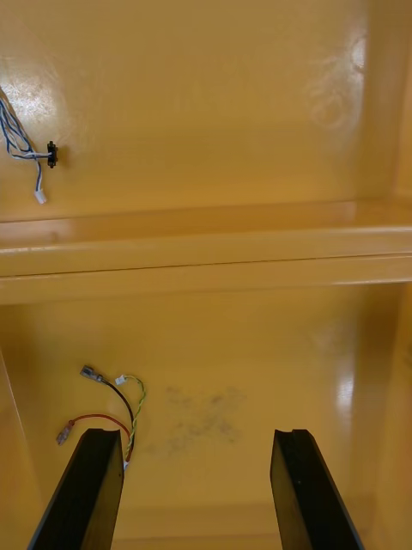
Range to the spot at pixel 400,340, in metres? About 0.248 m from the camera.
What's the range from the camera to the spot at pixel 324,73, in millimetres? 197 mm from the camera.
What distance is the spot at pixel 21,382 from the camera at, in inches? Close to 10.3 in.
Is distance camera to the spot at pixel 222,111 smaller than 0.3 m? Yes.
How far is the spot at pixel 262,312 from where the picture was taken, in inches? Roughly 9.6 in.
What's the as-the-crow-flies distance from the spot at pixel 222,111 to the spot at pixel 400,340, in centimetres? Approximately 20.4 cm.
